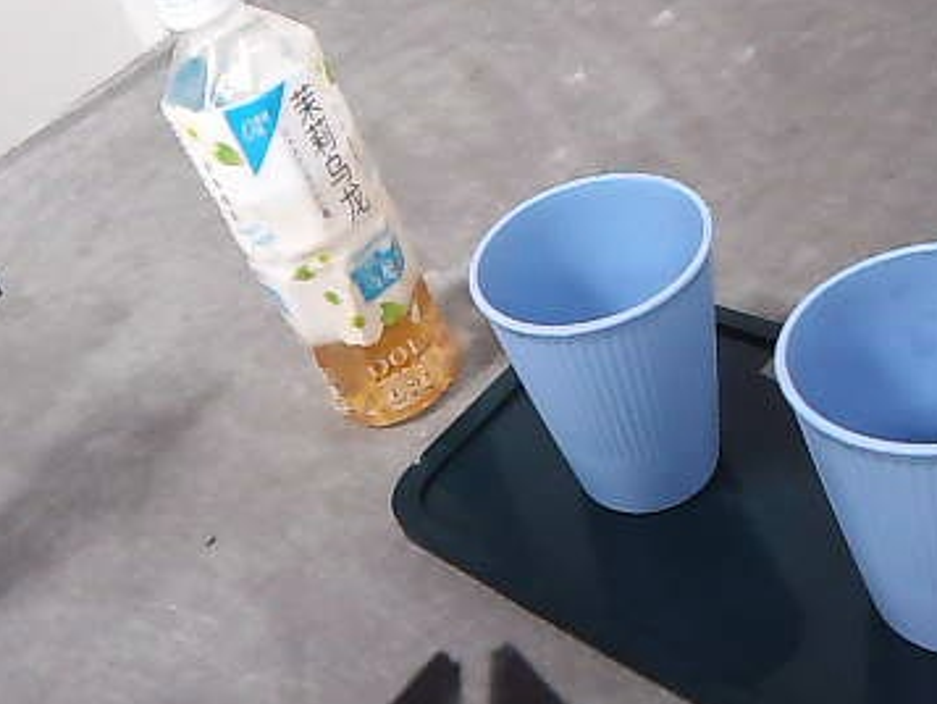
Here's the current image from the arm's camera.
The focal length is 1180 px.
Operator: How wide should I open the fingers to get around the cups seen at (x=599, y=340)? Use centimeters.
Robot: around 7.0 cm
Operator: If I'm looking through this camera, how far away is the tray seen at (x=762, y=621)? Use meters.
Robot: around 0.385 m
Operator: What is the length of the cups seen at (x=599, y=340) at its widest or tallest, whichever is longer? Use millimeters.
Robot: around 119 mm
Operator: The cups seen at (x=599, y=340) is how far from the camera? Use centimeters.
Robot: around 36.3 cm
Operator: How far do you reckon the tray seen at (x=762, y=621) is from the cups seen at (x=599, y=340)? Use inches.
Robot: around 4.3 in
